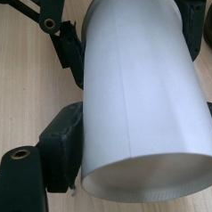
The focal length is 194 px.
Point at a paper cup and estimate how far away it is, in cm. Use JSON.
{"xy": [147, 95], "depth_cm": 6.8}
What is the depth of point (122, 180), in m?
0.073
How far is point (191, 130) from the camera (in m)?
0.064
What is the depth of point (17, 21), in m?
0.246
